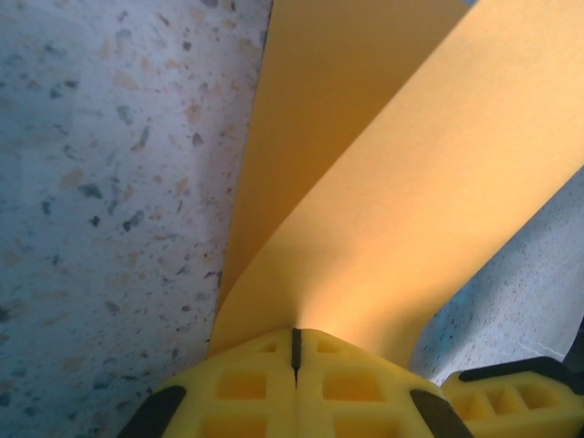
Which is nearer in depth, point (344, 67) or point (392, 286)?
point (344, 67)
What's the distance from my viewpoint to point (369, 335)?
about 4.7 in
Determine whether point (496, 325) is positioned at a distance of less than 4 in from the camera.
no
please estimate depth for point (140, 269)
about 2.5 in
